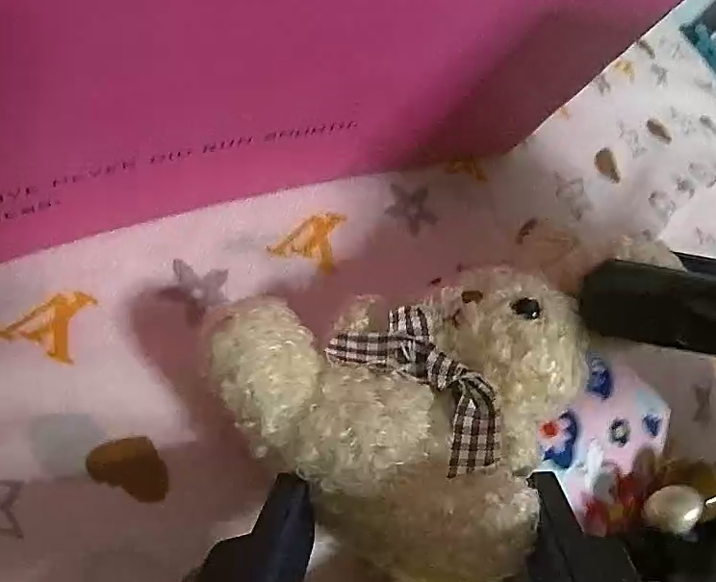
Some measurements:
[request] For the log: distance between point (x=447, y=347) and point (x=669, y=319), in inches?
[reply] 2
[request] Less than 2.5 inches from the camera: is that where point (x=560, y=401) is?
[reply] no
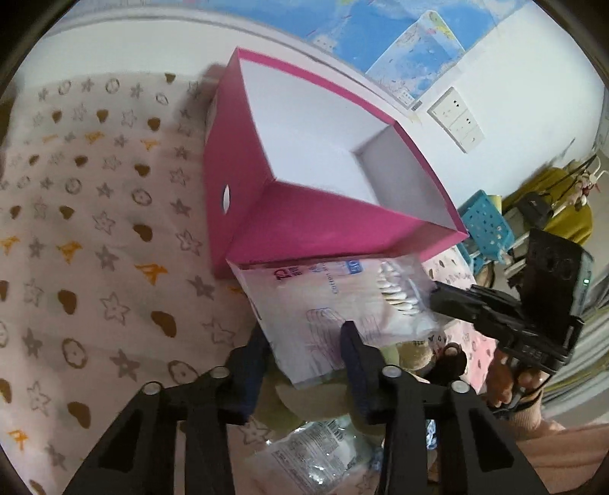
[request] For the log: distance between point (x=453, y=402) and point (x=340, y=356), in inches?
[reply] 3
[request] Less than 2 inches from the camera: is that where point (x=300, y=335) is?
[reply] no
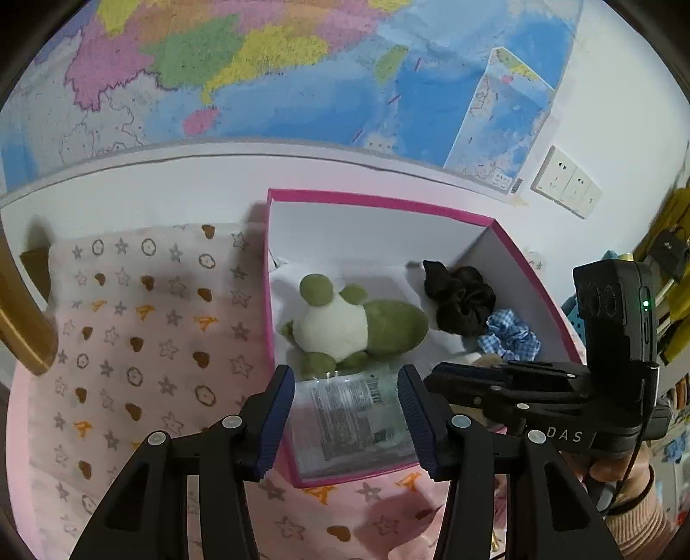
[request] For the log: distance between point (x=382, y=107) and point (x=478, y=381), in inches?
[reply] 10
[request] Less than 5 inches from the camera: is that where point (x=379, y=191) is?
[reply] no
